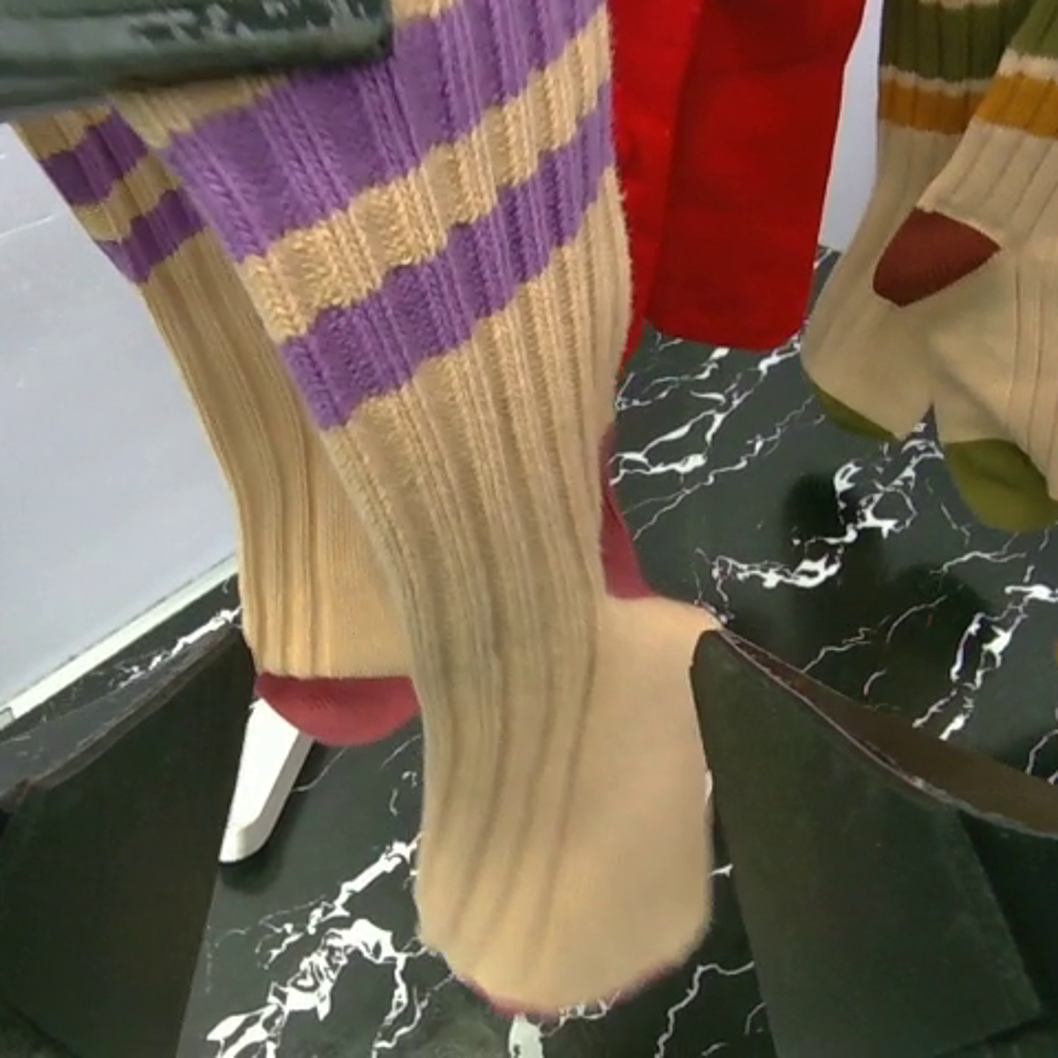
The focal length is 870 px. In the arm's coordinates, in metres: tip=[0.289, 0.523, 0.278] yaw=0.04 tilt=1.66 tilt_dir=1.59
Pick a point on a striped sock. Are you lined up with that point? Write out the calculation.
Striped sock: at (413, 208)
Going straight down, the gripper lands at: (463, 650)
Offset right in the picture ≈ 0.010 m, after correcting for the viewing angle (in raw pixels, the point is left of the landing spot)
Offset up in the picture ≈ 0.001 m
Picture right, in the arm's axes = (cos(yaw), sin(yaw)) = (cos(0.04), sin(0.04)) = (0.999, 0.040)
Picture up, in the arm's axes = (-sin(yaw), cos(yaw)) = (-0.040, 0.999)
Move = offset right × picture right + offset up × picture up = 0.010 × (0.999, 0.040) + 0.001 × (-0.040, 0.999) = (0.010, 0.001) m
Goal = tip + move = (0.289, 0.523) + (0.010, 0.001) = (0.299, 0.524) m
Distance to move = √(0.010² + 0.001²) = 0.010 m
Lined up (within 0.02 m)? 0.010 < 0.02, so yes
